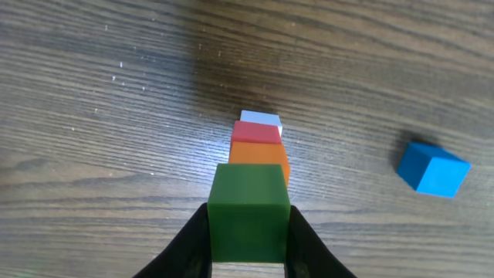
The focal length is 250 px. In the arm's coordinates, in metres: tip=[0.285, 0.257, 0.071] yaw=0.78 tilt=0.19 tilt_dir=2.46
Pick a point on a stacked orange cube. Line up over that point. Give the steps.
Stacked orange cube: pixel (259, 153)
Going straight down, the gripper lands at: (246, 219)
Offset right in the picture ≈ 0.005 m
Offset up in the picture ≈ 0.019 m
Picture right, in the arm's axes = (cos(yaw), sin(yaw)) = (cos(0.78), sin(0.78)) = (0.711, 0.703)
Picture up, in the arm's axes = (-sin(yaw), cos(yaw)) = (-0.703, 0.711)
Move = offset right * picture right + offset up * picture up = 0.005 * (0.711, 0.703) + 0.019 * (-0.703, 0.711) = (-0.010, 0.017) m
New position = tip + move = (0.285, 0.257) + (-0.010, 0.017) = (0.275, 0.274) m
Distance to move = sqrt((-0.010)^2 + 0.017^2) = 0.01972 m
Already lined up (within 0.02 m)? 0.01972 < 0.02, so yes
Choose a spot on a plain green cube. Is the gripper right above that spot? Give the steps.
Plain green cube: pixel (248, 202)
Going straight down, the gripper lands at: (246, 219)
Offset right in the picture ≈ 0.001 m
Offset up in the picture ≈ 0.015 m
Picture right, in the arm's axes = (cos(yaw), sin(yaw)) = (cos(0.78), sin(0.78)) = (0.711, 0.703)
Picture up, in the arm's axes = (-sin(yaw), cos(yaw)) = (-0.703, 0.711)
Move = offset right * picture right + offset up * picture up = 0.001 * (0.711, 0.703) + 0.015 * (-0.703, 0.711) = (-0.010, 0.011) m
New position = tip + move = (0.285, 0.257) + (-0.010, 0.011) = (0.275, 0.268) m
Distance to move = sqrt((-0.010)^2 + 0.011^2) = 0.015 m
Lined up (within 0.02 m)? 0.015 < 0.02, so yes
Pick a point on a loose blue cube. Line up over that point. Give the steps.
Loose blue cube: pixel (432, 167)
Going straight down, the gripper lands at: (246, 219)
Offset right in the picture ≈ 0.115 m
Offset up in the picture ≈ -0.001 m
Picture right, in the arm's axes = (cos(yaw), sin(yaw)) = (cos(0.78), sin(0.78)) = (0.711, 0.703)
Picture up, in the arm's axes = (-sin(yaw), cos(yaw)) = (-0.703, 0.711)
Move = offset right * picture right + offset up * picture up = 0.115 * (0.711, 0.703) + (-0.001) * (-0.703, 0.711) = (0.082, 0.080) m
New position = tip + move = (0.285, 0.257) + (0.082, 0.080) = (0.367, 0.337) m
Distance to move = sqrt(0.082^2 + 0.080^2) = 0.115 m
Already lined up (within 0.02 m)? 0.115 >= 0.02, so no
